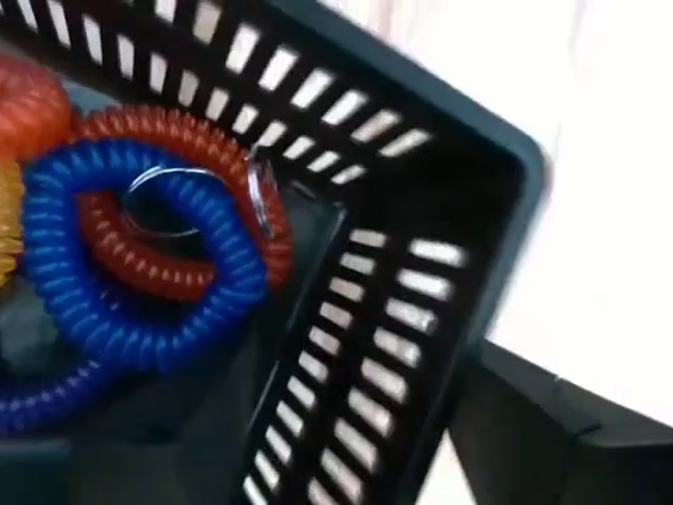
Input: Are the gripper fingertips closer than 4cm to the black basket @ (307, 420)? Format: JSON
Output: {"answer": true}
